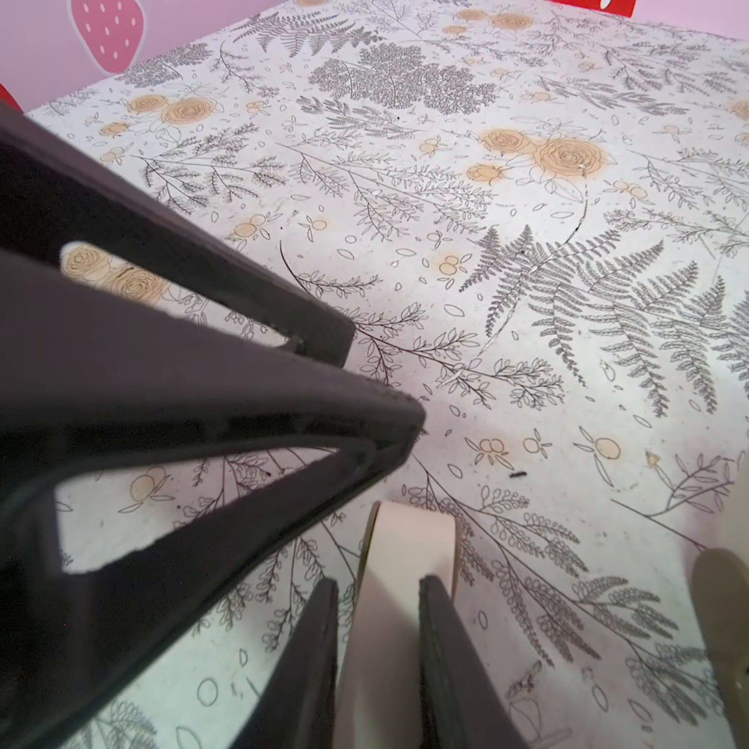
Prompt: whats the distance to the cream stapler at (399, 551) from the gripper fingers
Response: Distance is 1.2 centimeters.

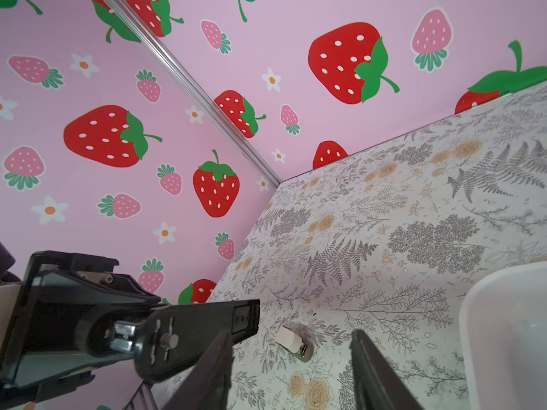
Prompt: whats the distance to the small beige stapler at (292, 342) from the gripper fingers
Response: Distance is 28.0 centimeters.

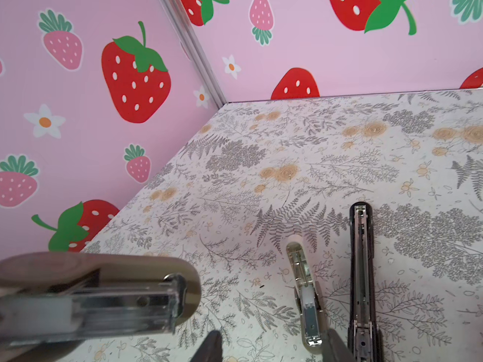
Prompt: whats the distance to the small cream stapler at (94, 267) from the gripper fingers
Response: Distance is 6.9 centimeters.

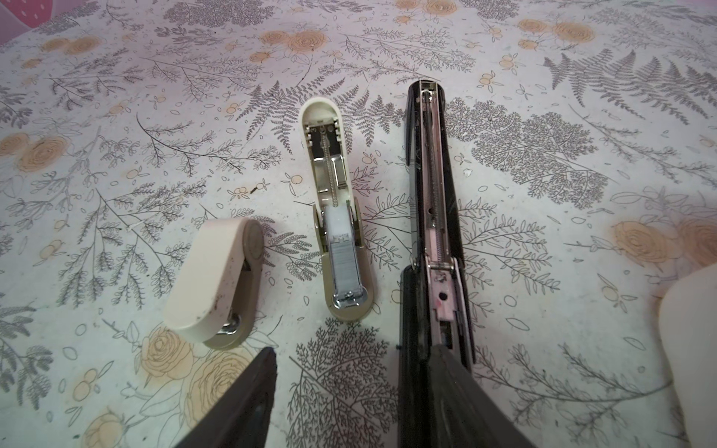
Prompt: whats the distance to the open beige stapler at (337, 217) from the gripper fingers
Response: Distance is 7.4 centimeters.

